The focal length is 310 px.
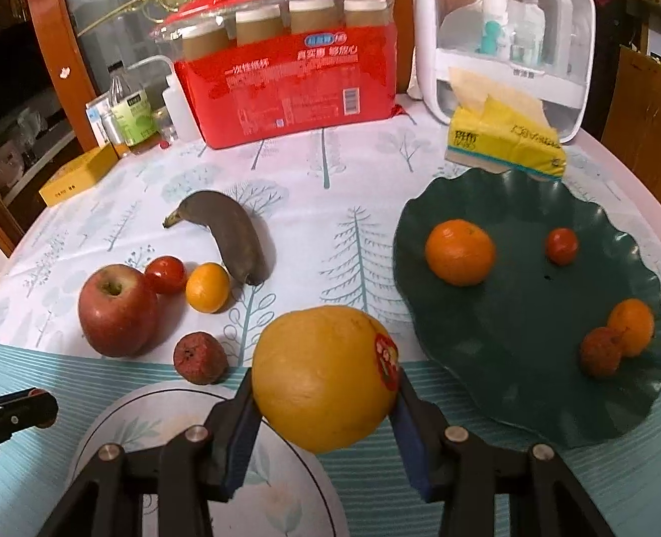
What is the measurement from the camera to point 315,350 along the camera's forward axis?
0.087m

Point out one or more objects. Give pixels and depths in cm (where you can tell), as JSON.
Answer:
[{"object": "yellow tissue pack", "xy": [505, 140], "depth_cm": 25.7}, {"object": "apple", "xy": [118, 318], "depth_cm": 15.8}, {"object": "white storage box", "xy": [505, 34]}, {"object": "dark banana", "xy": [234, 235], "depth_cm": 22.0}, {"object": "mandarin", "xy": [632, 321]}, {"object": "lychee", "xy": [600, 351]}]

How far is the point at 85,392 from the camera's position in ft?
0.549

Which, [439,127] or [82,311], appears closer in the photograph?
[82,311]

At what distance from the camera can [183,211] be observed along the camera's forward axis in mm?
269

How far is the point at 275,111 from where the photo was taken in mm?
362

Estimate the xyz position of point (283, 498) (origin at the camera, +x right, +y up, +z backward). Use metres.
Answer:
(-0.024, -0.115, -0.122)

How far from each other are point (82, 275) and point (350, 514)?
0.344 meters

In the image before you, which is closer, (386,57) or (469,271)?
(469,271)

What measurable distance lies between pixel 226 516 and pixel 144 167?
49.9 cm

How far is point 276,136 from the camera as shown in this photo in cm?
39.6

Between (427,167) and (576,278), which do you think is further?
(427,167)

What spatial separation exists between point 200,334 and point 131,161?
48.3 cm

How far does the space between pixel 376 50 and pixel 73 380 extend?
475 mm

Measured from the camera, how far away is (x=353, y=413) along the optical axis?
0.081 meters

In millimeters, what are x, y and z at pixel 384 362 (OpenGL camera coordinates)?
(17, -29, -91)

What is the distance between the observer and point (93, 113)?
44.7 centimetres

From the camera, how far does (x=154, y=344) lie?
192 mm
